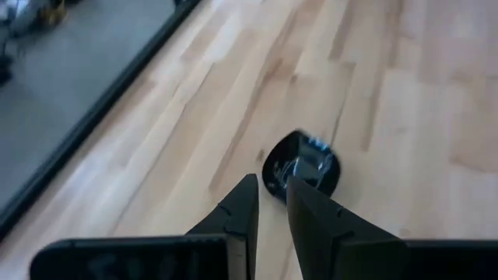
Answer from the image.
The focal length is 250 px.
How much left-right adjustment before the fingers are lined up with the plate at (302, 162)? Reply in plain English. 0.044 m to the right, roughly.
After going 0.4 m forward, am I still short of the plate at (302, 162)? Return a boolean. false
